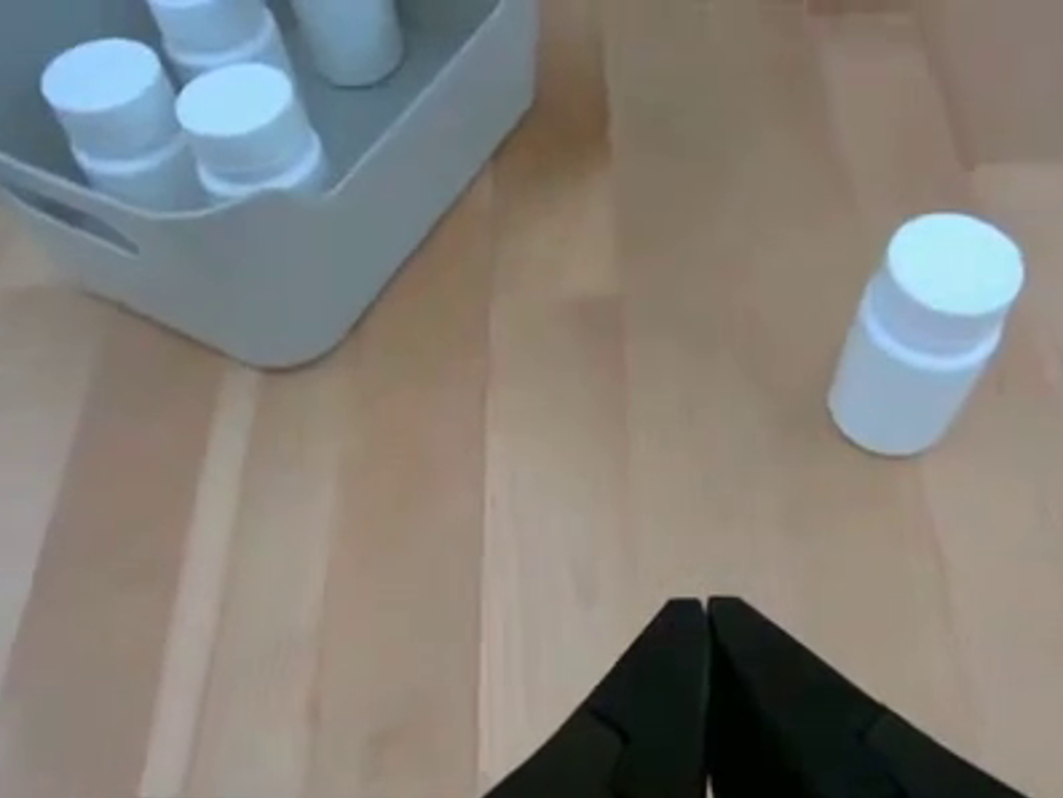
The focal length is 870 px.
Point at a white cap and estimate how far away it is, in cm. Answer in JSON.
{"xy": [103, 78], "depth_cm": 26.6}
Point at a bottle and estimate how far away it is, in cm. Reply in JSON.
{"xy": [925, 336], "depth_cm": 23.1}
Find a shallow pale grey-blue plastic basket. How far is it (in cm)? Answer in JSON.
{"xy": [258, 271], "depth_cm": 25.7}
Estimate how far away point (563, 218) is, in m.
0.332
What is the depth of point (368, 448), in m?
0.285
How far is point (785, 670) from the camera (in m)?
0.082
